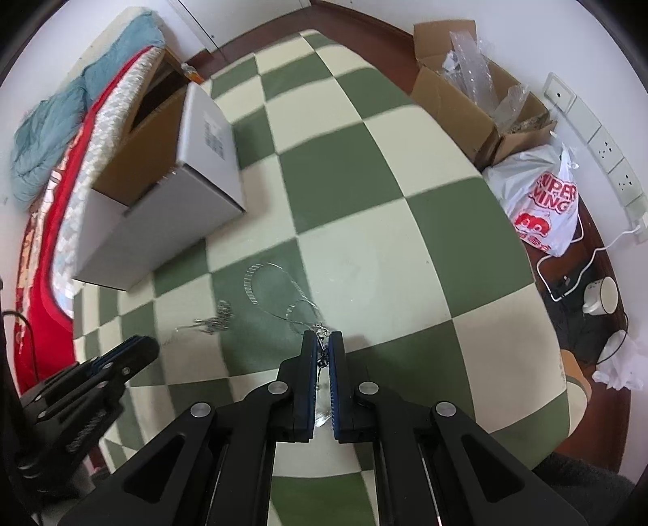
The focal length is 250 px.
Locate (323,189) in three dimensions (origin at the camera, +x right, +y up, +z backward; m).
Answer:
(0.001, 0.058, -0.164)

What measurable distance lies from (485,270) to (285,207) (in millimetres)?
137

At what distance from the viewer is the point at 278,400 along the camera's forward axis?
6.9 cm

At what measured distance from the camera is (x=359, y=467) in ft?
0.39

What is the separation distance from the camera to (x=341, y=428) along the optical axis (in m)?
0.06

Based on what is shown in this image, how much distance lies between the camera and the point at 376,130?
16.3 centimetres

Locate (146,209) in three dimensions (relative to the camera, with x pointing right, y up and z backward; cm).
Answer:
(-11.4, 4.3, -12.9)

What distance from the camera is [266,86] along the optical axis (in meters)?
0.21

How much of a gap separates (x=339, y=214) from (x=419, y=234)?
52mm

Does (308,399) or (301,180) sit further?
(301,180)

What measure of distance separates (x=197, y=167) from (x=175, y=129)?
122mm

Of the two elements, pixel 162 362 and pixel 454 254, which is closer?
pixel 454 254

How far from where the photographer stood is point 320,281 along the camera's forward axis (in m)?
0.15

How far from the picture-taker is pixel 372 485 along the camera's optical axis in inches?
4.48

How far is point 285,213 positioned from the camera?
0.17 meters

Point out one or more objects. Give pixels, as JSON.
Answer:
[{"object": "thin silver necklace", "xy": [279, 291]}, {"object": "white plastic bag", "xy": [542, 211]}, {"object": "open cardboard box", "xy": [474, 101]}]

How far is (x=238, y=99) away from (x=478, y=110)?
49.6cm

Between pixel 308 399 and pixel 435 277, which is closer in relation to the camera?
pixel 308 399
